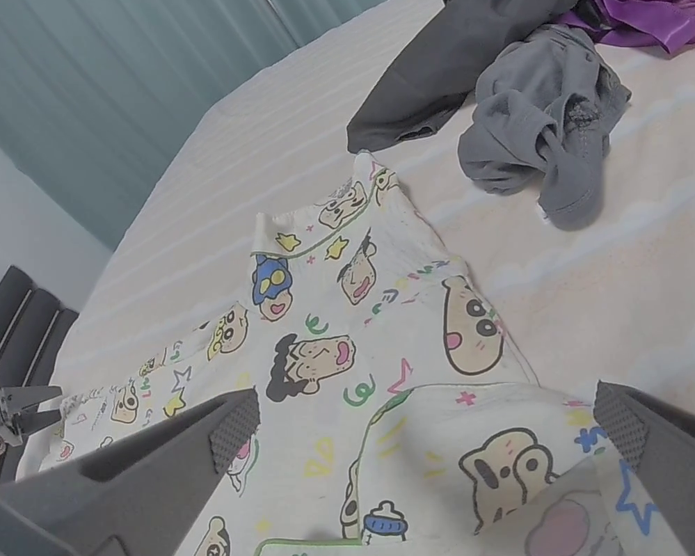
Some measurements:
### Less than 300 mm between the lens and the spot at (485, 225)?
Yep.

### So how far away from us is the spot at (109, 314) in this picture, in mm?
514 mm.

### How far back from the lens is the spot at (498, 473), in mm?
120 mm.

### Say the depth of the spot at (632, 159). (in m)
0.166 m.

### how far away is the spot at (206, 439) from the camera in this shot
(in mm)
79 mm.

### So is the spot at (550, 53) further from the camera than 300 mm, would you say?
Nope.

